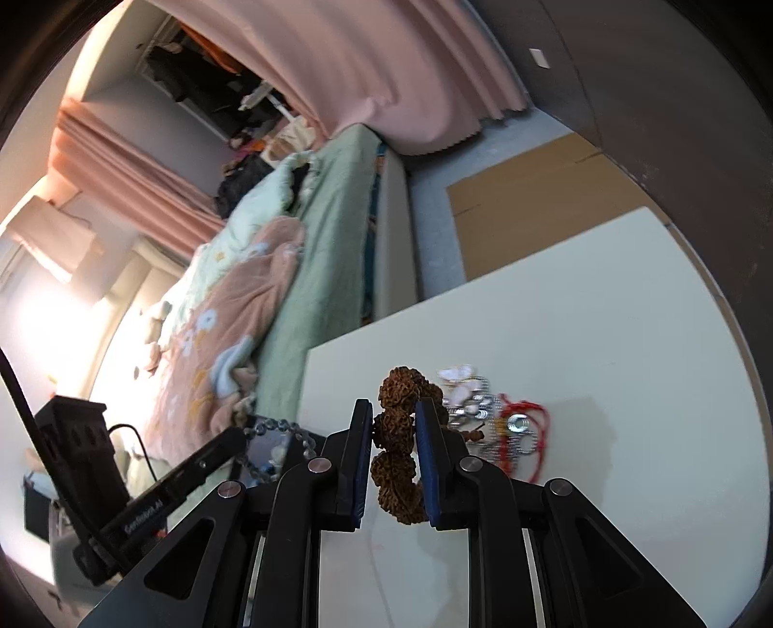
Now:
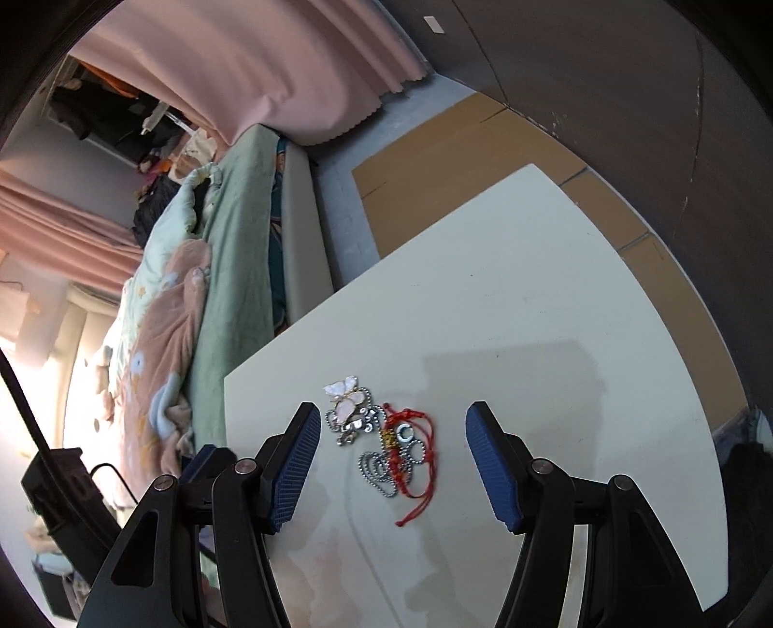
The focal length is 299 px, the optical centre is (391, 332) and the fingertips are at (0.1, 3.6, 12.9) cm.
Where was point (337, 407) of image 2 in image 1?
[451, 391]
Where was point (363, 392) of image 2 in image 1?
[479, 380]
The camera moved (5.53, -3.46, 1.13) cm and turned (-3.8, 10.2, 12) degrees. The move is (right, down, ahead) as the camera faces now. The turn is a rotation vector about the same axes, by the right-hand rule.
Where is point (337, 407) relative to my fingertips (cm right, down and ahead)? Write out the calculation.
In image 1: (451, 391)
Lens distortion: small
With the camera's turn undone = (451, 391) rotated by (3.8, -10.2, -12) degrees = (406, 362)
Parallax in x = 406 − 337 = 69 px
Pixels from centre = 406 − 391 = 15 px
Depth = (focal length × move right − pixels from centre × move ahead) ÷ parallax = (299 × 5.53 − 15 × 1.13) ÷ 69 = (1653.47 − 16.95) ÷ 69 = 1636.52 ÷ 69 = 23.7 cm
Right of the camera ≈ -4.4 cm
Down from the camera ≈ 6.1 cm
From the fingertips = (right, down, depth) − fingertips = (-4.4, 6.1, 23.7) − (0.1, 3.6, 12.9) = (-4.5, 2.5, 10.8) cm
Would closing now pinch that exact spot? no
